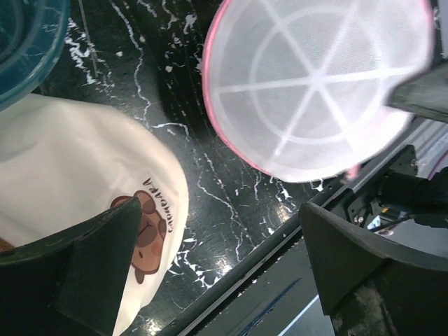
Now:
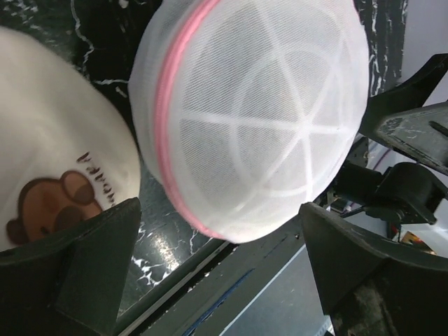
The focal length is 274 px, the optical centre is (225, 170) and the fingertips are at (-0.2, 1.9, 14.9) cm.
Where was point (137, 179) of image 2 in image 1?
[186, 197]
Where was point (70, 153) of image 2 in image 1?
[138, 179]
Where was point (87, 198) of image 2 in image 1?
[151, 209]
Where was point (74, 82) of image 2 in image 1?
[138, 130]
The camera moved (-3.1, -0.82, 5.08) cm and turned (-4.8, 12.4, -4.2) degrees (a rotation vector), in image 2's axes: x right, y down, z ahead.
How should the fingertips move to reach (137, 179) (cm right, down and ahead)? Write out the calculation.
In image 1: (186, 197)
Lens distortion: small
Corrected for the turn = (186, 197) rotated by (4.8, -12.4, 4.2) degrees = (122, 169)
Parallax in x = 122 - 137 = -15 px
Pixels from centre = 122 - 225 = -103 px
Depth = (focal length × move right - pixels from centre × move ahead) / parallax = (274 × (-3.1) - (-103) × 5.08) / (-15) = (-849.4 - (-523.24)) / (-15) = -326.16 / (-15) = 21.7 cm
Right of the camera = (x - centre x) × depth / focal length = (137 - 225) × 21.7 / 274 = -7.0 cm
Down from the camera = (y - centre y) × depth / focal length = (179 - 170) × 21.7 / 274 = 0.7 cm
From the fingertips = (right, down, depth) - fingertips = (-7.0, 0.7, 21.7) - (-0.2, 1.9, 14.9) = (-6.8, -1.2, 6.8) cm
Between the fingers? no
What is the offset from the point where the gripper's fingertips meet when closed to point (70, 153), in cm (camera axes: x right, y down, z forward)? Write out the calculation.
In image 1: (138, 179)
Lens distortion: small
Corrected for the turn = (138, 179) rotated by (4.8, -12.4, 4.2) degrees = (67, 146)
Parallax in y = 146 - 153 = -7 px, too small to triangulate
Depth ≈ 14.7 cm
Right of the camera = (x - centre x) × depth / focal length = (70 - 225) × 14.7 / 274 = -8.3 cm
Down from the camera = (y - centre y) × depth / focal length = (153 - 170) × 14.7 / 274 = -0.9 cm
From the fingertips = (right, down, depth) - fingertips = (-8.3, -0.9, 14.7) - (-0.2, 1.9, 14.9) = (-8.1, -2.8, -0.2) cm
Between the fingers? no
